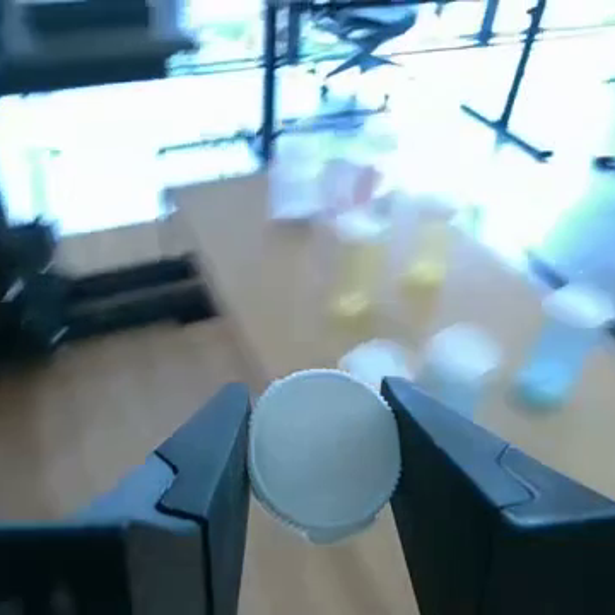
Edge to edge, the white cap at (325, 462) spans 1 inch.
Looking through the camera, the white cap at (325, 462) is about 4 inches away.
